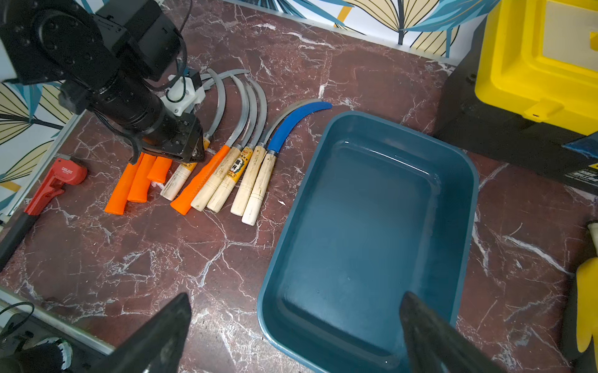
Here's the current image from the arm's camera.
* **the tray located at (372, 226) L-R distance from jaws:** 13.8 centimetres to the right
* **the tray located at (372, 226) forward separation from the jaw tips along the gripper's axis:** 24.0 centimetres
